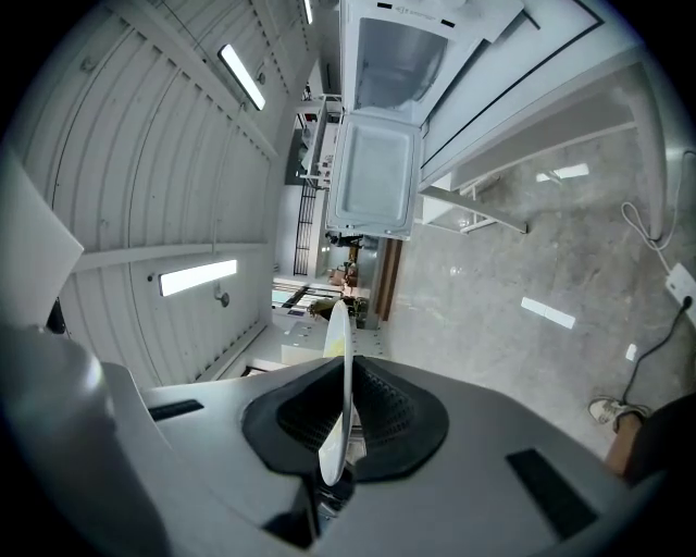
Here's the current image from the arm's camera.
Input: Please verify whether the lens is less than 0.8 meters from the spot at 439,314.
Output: no
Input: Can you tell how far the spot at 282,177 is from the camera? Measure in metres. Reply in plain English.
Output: 3.18 meters or so.
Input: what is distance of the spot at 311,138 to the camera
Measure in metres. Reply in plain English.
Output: Depth: 2.74 meters.
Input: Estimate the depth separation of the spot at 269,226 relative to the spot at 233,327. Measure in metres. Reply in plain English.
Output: By about 0.73 meters.
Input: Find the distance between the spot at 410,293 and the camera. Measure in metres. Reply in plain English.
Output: Around 2.32 meters.
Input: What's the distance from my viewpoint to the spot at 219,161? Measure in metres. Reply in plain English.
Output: Roughly 1.65 meters from the viewpoint.
